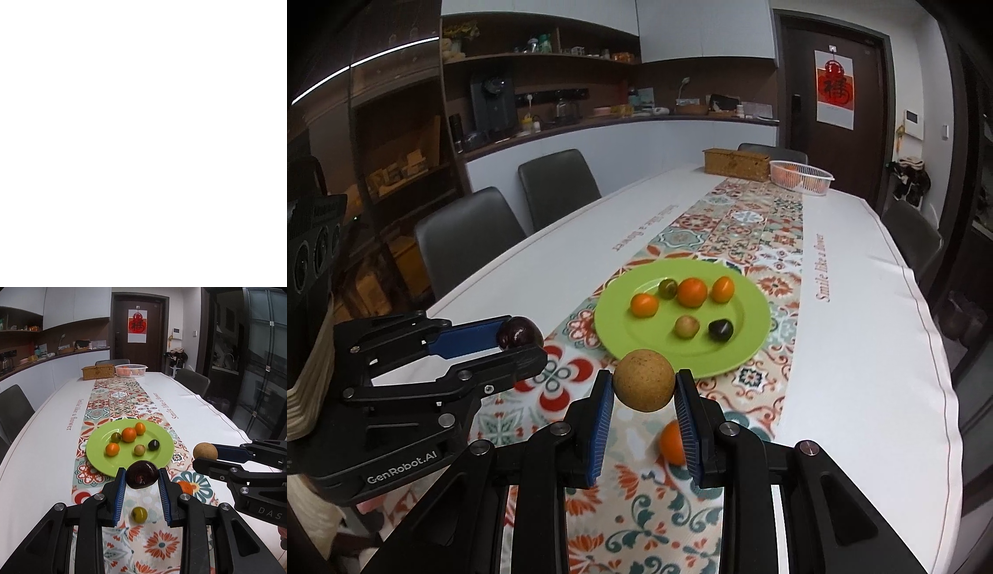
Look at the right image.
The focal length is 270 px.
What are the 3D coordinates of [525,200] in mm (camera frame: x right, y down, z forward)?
(-517, -449, 1045)

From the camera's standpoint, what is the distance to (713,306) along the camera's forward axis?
1.152ft

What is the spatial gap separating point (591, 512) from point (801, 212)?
78.3cm

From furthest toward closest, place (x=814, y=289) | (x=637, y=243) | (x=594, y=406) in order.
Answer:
1. (x=637, y=243)
2. (x=814, y=289)
3. (x=594, y=406)

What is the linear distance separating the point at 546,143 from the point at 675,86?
1.454 meters

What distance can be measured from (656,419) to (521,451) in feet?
0.619

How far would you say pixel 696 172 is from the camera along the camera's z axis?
101.2 centimetres

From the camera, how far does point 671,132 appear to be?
1.783m

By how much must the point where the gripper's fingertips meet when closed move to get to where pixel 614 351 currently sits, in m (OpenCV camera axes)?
(-0.032, 0.014, 0.155)

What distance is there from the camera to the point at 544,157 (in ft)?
3.365

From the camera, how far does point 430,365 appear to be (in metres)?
0.303

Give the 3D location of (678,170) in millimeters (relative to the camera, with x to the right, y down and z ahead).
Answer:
(145, -555, 1036)

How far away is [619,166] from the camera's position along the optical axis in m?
1.531

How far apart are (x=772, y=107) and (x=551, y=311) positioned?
214.5 cm

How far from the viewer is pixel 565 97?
4.608 feet

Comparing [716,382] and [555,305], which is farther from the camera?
[555,305]

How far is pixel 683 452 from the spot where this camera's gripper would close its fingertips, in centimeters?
10.2

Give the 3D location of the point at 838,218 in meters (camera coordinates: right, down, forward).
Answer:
(0.564, -0.248, 0.612)

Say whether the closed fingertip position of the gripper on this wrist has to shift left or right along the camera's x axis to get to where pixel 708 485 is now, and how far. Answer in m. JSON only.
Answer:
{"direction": "right", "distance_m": 0.017}

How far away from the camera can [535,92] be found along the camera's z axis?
1.202m

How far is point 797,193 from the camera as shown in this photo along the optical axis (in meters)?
0.782

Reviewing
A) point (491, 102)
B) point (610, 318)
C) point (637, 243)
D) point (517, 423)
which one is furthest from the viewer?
point (491, 102)

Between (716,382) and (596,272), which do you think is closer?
(716,382)

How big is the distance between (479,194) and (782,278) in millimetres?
961

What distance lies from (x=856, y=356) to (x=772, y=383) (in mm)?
135

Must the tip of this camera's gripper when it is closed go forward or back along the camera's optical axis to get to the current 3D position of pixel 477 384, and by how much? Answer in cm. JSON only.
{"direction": "back", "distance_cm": 3.3}

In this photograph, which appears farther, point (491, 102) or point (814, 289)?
point (491, 102)
